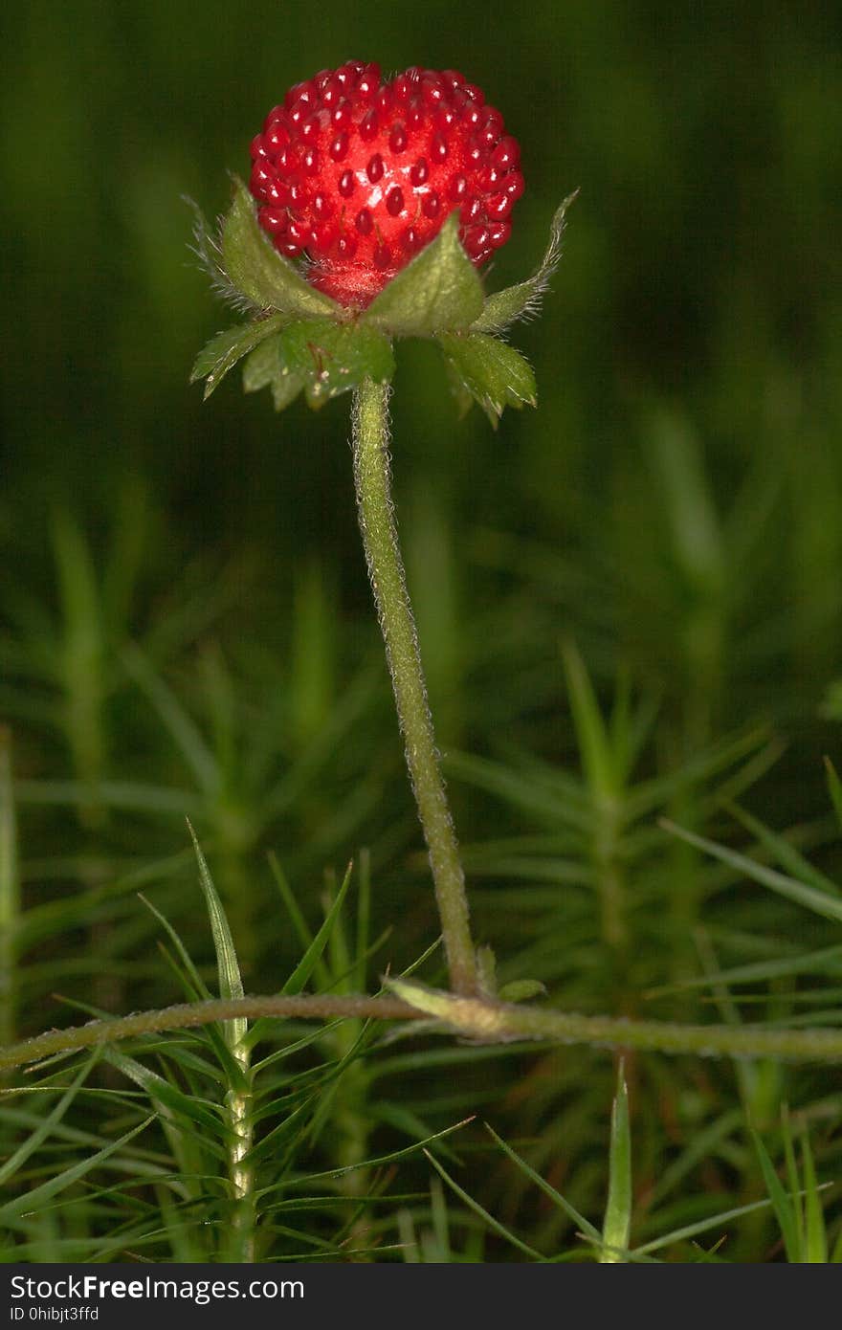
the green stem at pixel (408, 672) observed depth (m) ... 0.104
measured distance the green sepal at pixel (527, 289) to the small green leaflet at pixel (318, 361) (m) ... 0.011
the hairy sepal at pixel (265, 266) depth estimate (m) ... 0.100
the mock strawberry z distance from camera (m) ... 0.104
